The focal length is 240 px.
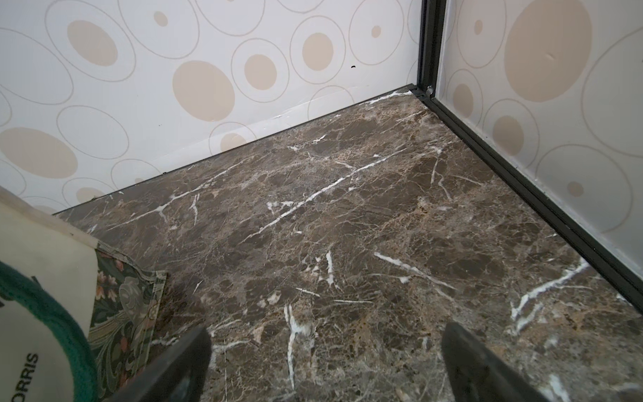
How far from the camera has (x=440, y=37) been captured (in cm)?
42.9

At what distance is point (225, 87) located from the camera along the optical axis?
0.451 meters

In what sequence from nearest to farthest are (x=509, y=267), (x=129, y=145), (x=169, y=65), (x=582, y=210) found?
1. (x=509, y=267)
2. (x=582, y=210)
3. (x=169, y=65)
4. (x=129, y=145)

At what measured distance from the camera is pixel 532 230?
24.3 cm

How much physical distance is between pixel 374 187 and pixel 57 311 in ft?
1.038

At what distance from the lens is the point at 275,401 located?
0.210 metres

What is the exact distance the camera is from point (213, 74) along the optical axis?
1.424 ft

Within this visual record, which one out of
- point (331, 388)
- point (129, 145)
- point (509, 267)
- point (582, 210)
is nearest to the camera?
point (331, 388)

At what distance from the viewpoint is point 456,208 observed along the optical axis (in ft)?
0.921

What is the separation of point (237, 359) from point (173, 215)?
0.861 feet

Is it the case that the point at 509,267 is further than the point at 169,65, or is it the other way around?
the point at 169,65

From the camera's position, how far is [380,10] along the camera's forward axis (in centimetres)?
41.5

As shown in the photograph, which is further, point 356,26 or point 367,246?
point 356,26

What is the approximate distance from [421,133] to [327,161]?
6.10 inches

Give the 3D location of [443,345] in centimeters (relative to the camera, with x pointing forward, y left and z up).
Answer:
(9.5, -4.9, -5.5)

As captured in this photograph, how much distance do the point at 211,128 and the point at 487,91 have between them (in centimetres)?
50.6

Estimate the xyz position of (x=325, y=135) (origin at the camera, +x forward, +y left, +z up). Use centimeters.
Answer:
(43.6, -0.7, 11.2)

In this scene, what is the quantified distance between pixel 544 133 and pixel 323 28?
367 mm

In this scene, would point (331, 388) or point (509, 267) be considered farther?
point (509, 267)

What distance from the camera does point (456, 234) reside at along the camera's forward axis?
26.2cm

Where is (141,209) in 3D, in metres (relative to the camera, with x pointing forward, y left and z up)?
(0.434, 0.326, -0.014)

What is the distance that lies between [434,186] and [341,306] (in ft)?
0.607

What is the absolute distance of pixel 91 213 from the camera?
463 millimetres
